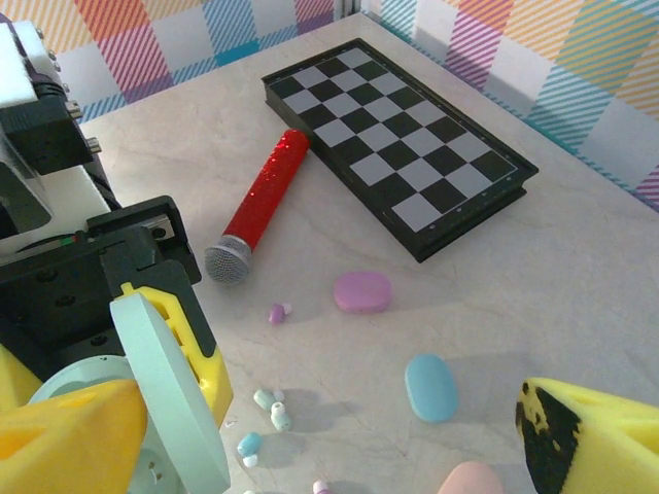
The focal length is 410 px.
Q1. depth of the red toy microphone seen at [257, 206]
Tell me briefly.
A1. I'd estimate 46.6cm.

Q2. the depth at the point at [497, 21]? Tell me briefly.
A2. About 56.8cm from the camera.

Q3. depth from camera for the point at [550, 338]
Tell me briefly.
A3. About 40.6cm.

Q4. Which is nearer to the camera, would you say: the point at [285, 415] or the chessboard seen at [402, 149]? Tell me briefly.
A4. The point at [285, 415] sits closer.

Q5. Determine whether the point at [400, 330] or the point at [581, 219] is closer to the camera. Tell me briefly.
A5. The point at [400, 330] is the nearer one.

